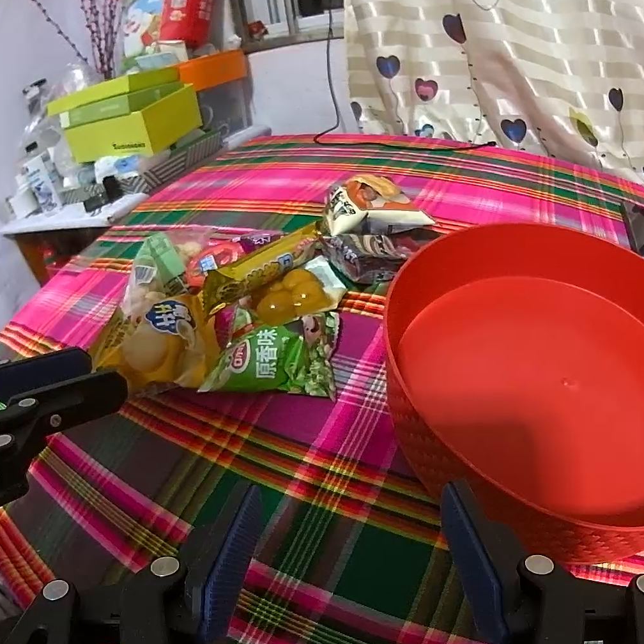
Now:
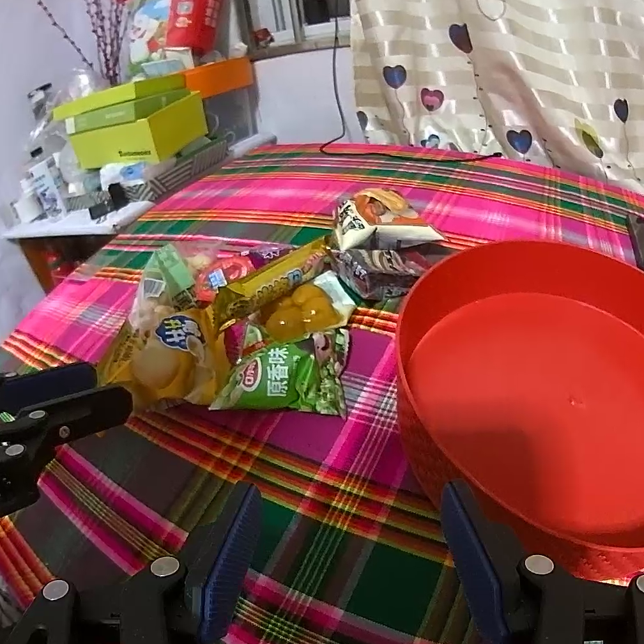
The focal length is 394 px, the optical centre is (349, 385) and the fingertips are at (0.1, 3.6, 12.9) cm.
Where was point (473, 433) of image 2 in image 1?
[465, 415]
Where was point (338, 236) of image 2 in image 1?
[330, 222]
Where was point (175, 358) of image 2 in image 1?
[165, 341]
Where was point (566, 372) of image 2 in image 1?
[560, 355]
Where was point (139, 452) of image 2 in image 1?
[130, 438]
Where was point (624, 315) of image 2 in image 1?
[619, 299]
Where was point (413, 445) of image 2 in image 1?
[403, 427]
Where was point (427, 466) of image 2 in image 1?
[418, 448]
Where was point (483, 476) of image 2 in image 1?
[475, 458]
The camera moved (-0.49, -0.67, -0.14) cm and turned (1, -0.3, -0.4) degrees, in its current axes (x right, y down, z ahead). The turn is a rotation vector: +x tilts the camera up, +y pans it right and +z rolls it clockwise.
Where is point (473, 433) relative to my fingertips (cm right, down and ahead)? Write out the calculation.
Same point in image 1: (465, 415)
Lens distortion: too large to triangulate
Depth by eye ≈ 20.4 cm
Right of the camera ≈ 6.7 cm
Down from the camera ≈ 2.6 cm
From the fingertips = (right, down, depth) - fingertips = (6.7, 2.6, 20.4) - (0.1, 3.6, 12.9) = (6.6, -1.0, 7.5) cm
Between the fingers? no
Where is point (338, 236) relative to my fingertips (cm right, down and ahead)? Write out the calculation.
Same point in image 1: (330, 222)
Lens distortion: small
Without the rotation = (330, 222) rotated by (-1, 0.3, 0.4) degrees = (333, 230)
Disparity in y = 230 - 236 = -6 px, too small to triangulate
Depth by eye ≈ 30.4 cm
Right of the camera ≈ -0.8 cm
Down from the camera ≈ -12.1 cm
From the fingertips = (right, down, depth) - fingertips = (-0.8, -12.1, 30.4) - (0.1, 3.6, 12.9) = (-0.9, -15.7, 17.5) cm
Between the fingers? no
